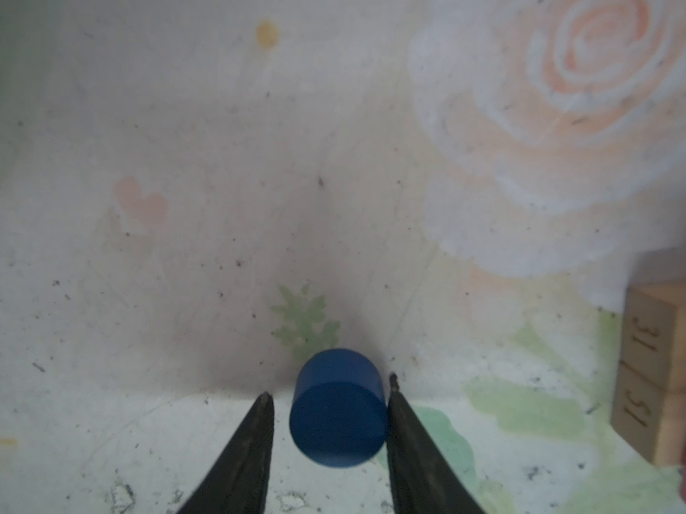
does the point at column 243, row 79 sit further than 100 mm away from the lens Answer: nope
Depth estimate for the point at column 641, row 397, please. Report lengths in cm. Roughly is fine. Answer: 9
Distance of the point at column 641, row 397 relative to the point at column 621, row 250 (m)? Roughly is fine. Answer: 0.04
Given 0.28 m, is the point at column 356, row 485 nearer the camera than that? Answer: yep
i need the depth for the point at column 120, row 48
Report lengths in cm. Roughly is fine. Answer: 7
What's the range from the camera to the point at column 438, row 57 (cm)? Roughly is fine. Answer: 8
